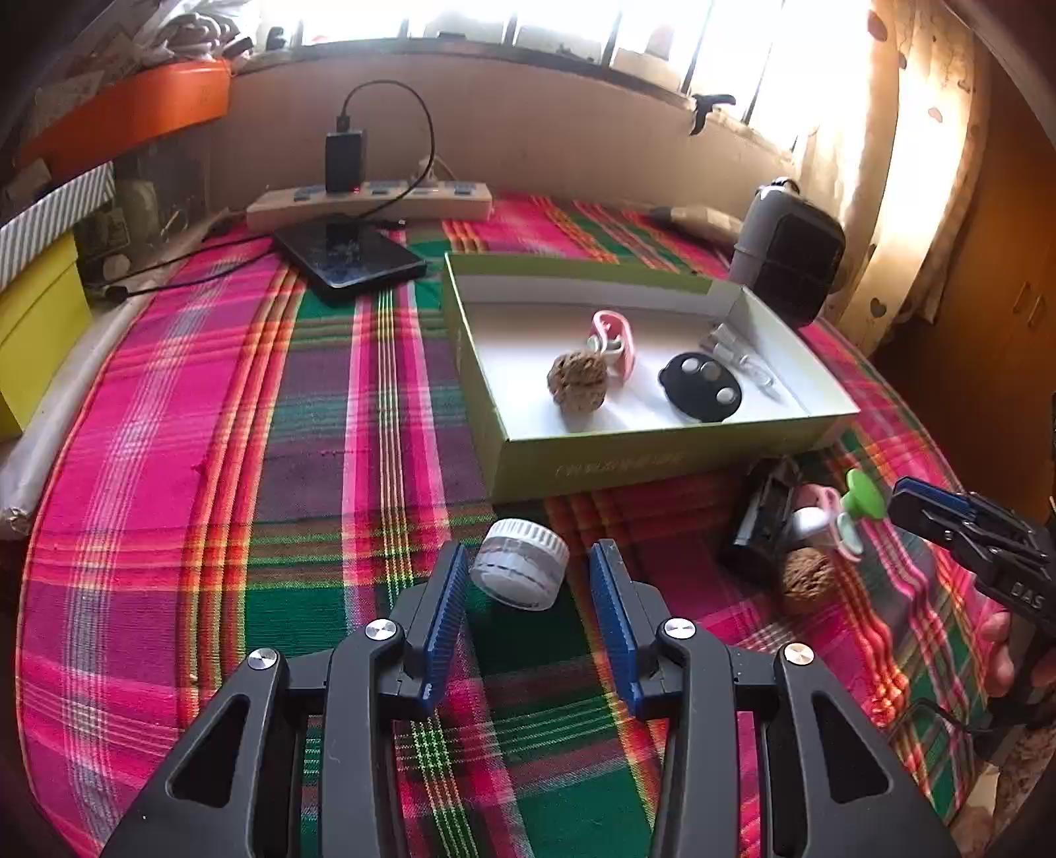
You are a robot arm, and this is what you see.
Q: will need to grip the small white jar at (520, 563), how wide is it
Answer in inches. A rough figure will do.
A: 1
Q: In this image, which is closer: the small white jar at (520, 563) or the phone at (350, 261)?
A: small white jar
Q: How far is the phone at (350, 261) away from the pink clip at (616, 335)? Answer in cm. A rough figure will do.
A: 19
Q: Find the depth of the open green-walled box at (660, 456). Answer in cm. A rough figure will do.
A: 16
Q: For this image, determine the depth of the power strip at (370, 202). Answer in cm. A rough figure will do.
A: 32
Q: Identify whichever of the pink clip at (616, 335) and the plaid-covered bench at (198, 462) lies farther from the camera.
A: pink clip
